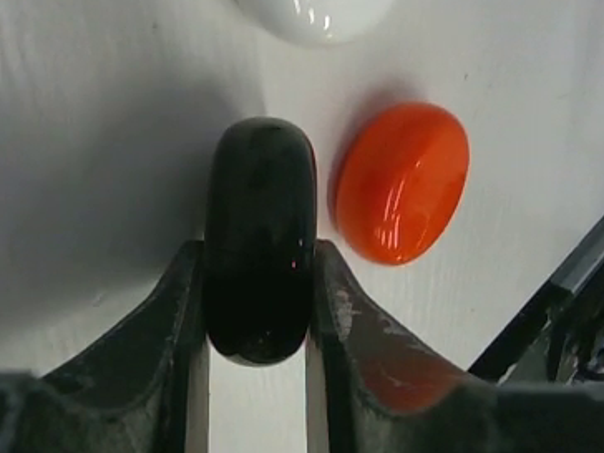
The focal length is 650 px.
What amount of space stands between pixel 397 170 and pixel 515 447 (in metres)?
0.134

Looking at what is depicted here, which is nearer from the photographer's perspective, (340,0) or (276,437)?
(340,0)

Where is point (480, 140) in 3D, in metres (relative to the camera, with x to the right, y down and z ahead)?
(0.066, -0.032, 0.243)

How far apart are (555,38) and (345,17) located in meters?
0.164

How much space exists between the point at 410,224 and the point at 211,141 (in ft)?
0.224

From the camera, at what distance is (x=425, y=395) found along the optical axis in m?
0.069

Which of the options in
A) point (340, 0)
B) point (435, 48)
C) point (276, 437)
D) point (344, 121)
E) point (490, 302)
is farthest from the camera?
point (490, 302)

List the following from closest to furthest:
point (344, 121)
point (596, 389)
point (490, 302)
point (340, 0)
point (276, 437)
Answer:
point (596, 389) < point (340, 0) < point (344, 121) < point (276, 437) < point (490, 302)

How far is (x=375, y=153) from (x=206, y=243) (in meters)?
0.072

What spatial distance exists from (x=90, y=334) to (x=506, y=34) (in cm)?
18.8

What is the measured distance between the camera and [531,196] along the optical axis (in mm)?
309

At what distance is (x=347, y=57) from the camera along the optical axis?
0.537ft

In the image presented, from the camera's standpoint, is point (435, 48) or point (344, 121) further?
point (435, 48)

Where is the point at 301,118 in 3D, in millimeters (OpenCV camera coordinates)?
(0, -27, 159)

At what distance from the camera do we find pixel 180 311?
0.104 m

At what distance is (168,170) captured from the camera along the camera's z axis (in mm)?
133

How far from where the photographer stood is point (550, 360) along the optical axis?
0.433 m

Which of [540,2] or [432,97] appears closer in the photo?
[432,97]

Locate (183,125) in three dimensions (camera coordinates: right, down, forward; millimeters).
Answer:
(-25, -21, 132)

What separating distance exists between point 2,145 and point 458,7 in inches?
5.65

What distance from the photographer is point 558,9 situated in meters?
0.250

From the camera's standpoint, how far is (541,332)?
1.333ft

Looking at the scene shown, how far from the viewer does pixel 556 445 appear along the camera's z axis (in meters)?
0.040
